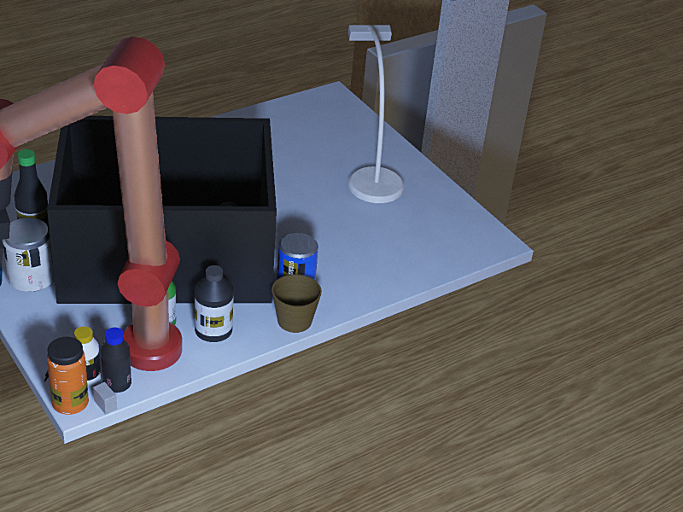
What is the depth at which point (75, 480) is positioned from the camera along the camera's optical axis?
118.39 inches

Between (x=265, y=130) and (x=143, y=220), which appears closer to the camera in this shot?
(x=143, y=220)

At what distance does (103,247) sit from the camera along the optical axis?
219.1 centimetres

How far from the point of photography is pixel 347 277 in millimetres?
2386

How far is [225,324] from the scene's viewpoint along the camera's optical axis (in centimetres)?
220.3

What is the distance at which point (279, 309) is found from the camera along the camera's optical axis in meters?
2.220

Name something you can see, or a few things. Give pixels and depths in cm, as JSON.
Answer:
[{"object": "bottle", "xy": [213, 306], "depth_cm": 216.3}]

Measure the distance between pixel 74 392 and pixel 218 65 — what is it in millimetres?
2720

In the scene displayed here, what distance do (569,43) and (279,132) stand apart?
96.91 inches

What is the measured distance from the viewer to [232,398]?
3259mm

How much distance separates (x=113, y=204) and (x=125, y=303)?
29.0 cm

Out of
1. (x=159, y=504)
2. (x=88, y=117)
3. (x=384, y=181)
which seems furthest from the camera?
(x=159, y=504)

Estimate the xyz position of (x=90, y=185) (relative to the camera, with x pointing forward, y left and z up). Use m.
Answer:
(2.452, 0.504, 0.142)

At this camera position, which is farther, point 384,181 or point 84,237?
point 384,181

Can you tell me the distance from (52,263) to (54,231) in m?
0.140

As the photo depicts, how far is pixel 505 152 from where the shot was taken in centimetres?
366.7

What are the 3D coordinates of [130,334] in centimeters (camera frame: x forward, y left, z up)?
(216.9, 37.6, -13.9)

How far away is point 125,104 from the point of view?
1.809 m
